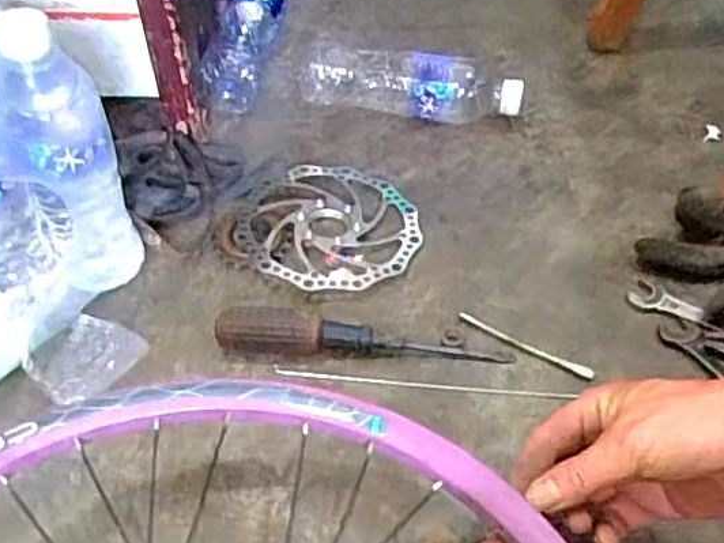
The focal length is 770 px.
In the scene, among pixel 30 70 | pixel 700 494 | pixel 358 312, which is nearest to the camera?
pixel 700 494

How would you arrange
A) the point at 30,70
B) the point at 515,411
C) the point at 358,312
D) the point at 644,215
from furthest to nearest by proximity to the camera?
1. the point at 644,215
2. the point at 358,312
3. the point at 515,411
4. the point at 30,70

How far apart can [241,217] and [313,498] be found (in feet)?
0.859

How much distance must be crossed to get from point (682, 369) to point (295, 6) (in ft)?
2.012

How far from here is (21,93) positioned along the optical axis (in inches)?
19.28

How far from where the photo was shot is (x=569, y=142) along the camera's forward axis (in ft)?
2.415

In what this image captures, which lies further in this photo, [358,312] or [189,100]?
[189,100]

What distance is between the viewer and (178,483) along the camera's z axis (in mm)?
496

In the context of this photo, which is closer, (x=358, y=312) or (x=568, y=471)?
(x=568, y=471)

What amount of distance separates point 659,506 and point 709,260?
0.785ft

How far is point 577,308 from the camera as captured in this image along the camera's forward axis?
595mm

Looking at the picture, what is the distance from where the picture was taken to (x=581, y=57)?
84.8cm

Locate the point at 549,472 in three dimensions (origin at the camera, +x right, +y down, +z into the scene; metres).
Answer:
(0.102, 0.110, 0.419)

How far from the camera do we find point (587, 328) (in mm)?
582

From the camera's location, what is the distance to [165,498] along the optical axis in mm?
490

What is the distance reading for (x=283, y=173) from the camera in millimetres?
690

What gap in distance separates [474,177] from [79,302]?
0.354m

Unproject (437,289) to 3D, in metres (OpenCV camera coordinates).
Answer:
(0.059, 0.014, 0.602)

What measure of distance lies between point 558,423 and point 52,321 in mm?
369

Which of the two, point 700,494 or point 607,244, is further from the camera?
point 607,244

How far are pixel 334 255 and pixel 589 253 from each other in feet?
0.694

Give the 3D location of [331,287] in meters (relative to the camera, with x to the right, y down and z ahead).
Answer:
(-0.024, 0.013, 0.597)

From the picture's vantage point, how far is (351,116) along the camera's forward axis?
2.491 ft
